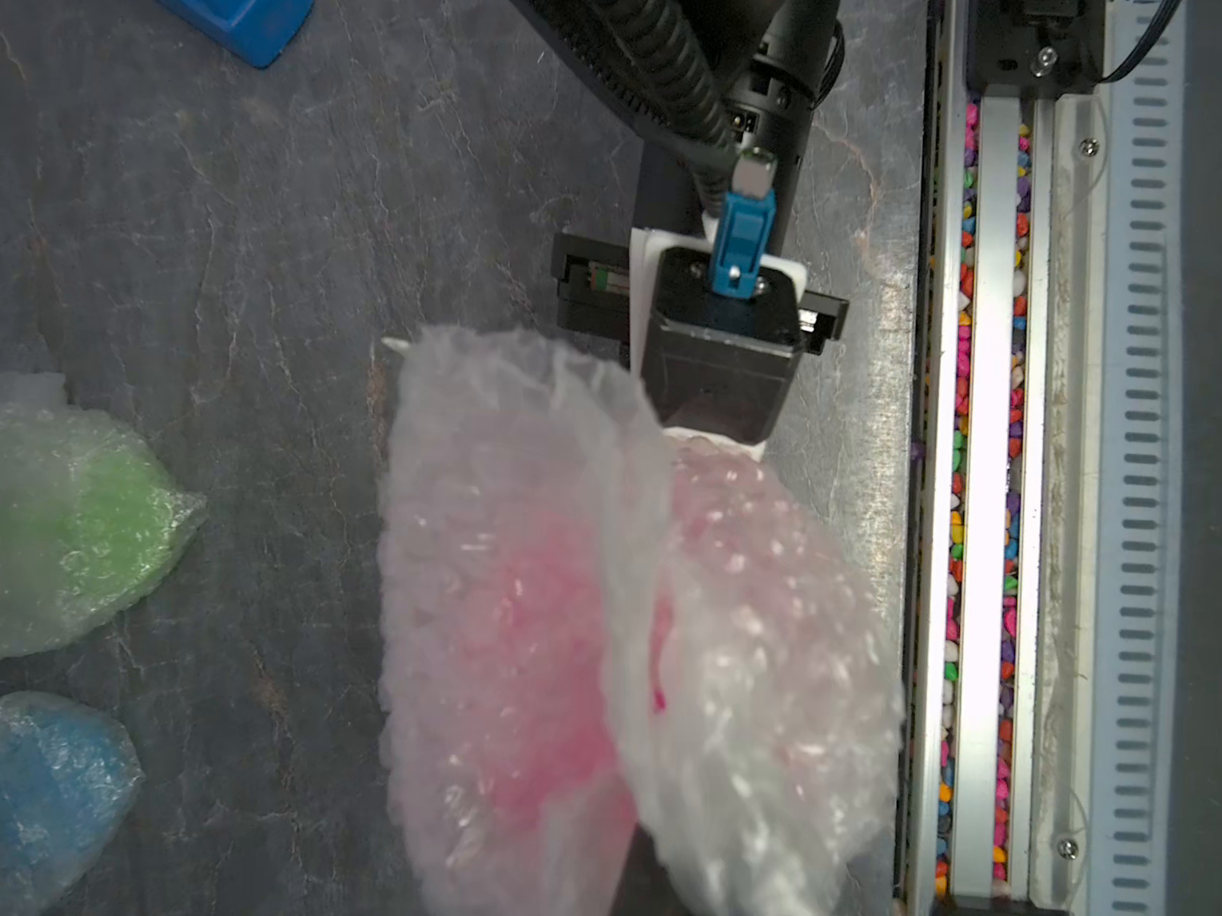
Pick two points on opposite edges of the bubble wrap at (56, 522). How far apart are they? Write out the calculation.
Physical size: about 13.5 cm
Edge pixels: (56, 375), (56, 646)
Size in pixels = 646 - 375 = 271 px
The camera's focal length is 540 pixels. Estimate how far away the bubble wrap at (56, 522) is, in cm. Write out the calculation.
Distance from the camera = focal length * physical size / size in pixels = 540 * 13.5 / 271 = 26.9 cm
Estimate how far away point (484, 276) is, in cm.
29.9
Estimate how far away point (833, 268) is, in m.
0.30
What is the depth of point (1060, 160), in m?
0.30
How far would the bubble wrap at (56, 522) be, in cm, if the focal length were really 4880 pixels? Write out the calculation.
Distance from the camera = focal length * physical size / size in pixels = 4880 * 13.5 / 271 = 243.1 cm
